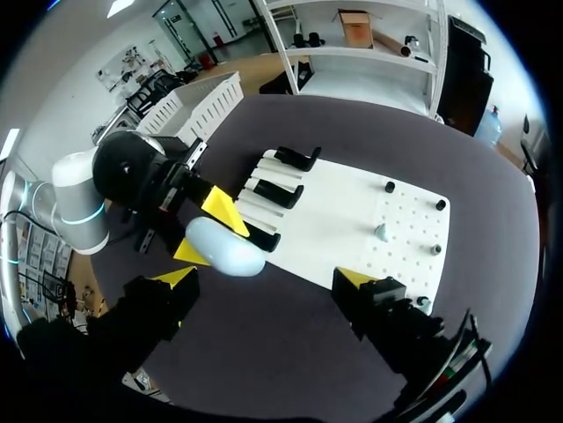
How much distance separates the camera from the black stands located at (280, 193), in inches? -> 9.1 in
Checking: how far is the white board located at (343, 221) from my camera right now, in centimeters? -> 20.9 cm
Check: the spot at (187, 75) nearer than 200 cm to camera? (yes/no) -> no
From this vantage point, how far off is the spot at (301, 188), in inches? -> 8.1 in
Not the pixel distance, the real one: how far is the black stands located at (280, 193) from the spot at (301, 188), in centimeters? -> 3.4 cm
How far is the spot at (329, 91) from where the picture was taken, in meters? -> 1.263 m
